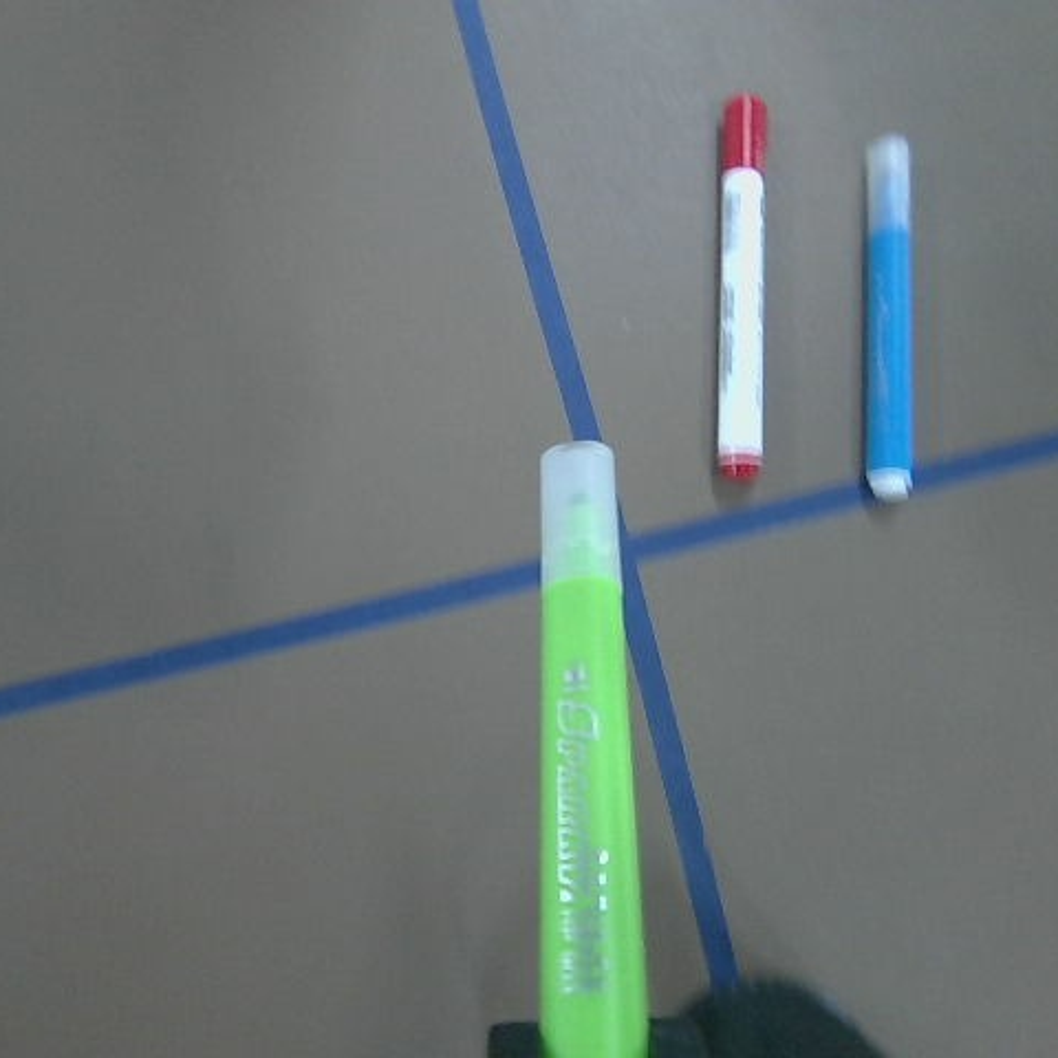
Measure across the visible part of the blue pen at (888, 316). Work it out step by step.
Real size ~ 14.2 cm
Edges: (888, 137), (888, 501)
Size in pixels = 501 - 137 = 364 px
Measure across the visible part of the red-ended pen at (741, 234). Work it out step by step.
Real size ~ 14.6 cm
Edges: (738, 479), (744, 95)
Size in pixels = sqrt((744 - 738)**2 + (479 - 95)**2) = 384 px
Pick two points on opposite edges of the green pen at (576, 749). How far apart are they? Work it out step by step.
Real size ~ 1.7 cm
Edges: (543, 749), (631, 749)
Size in pixels = 631 - 543 = 88 px
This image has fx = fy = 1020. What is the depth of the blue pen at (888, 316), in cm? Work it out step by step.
Distance = focal length * real size / size in pixels = 1020 * 14.2 / 364 = 39.8 cm
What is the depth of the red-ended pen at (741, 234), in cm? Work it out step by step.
Distance = focal length * real size / size in pixels = 1020 * 14.6 / 384 = 38.8 cm
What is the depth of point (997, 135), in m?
0.40
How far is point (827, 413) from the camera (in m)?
0.39
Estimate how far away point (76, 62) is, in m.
0.40
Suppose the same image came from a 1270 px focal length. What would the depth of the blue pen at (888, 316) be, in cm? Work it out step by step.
Distance = focal length * real size / size in pixels = 1270 * 14.2 / 364 = 49.5 cm
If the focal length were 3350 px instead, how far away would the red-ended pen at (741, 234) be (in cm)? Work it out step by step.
Distance = focal length * real size / size in pixels = 3350 * 14.6 / 384 = 127.4 cm
